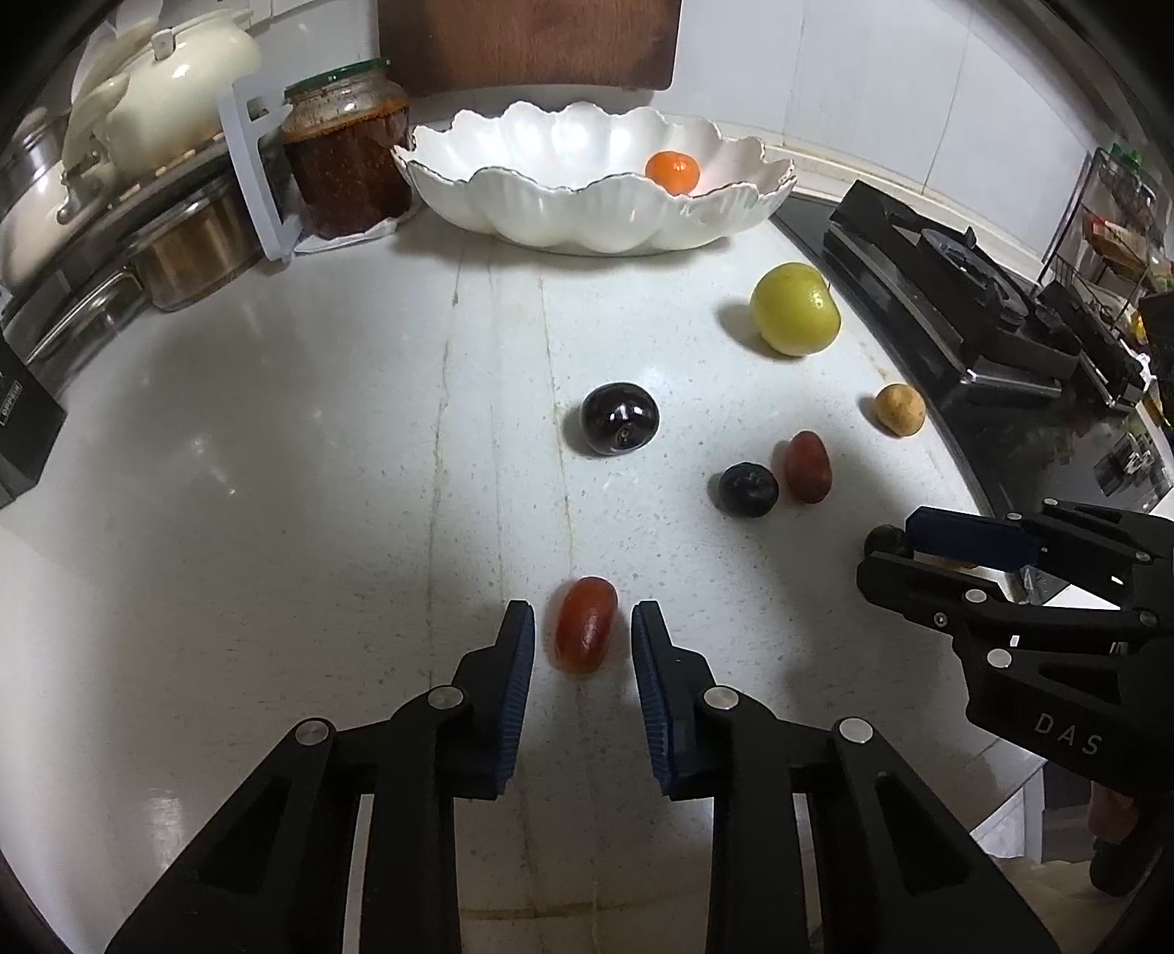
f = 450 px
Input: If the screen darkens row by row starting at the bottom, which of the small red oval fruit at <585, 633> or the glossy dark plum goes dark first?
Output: the small red oval fruit
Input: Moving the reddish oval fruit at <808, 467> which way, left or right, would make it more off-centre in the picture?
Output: right
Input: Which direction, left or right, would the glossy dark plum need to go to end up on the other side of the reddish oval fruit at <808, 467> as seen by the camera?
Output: right
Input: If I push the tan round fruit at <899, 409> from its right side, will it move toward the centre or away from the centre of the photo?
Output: toward the centre
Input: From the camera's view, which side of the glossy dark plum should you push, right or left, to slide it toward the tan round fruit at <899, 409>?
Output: left
